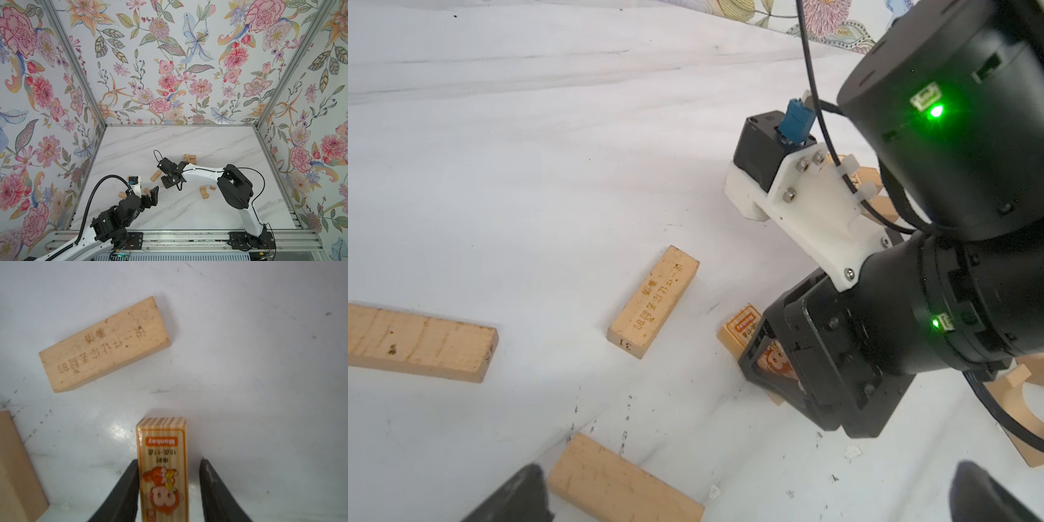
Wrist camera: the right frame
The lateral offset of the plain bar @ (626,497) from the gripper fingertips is 5.9 cm to the left.
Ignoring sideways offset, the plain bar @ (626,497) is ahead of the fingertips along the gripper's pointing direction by 6.9 cm.
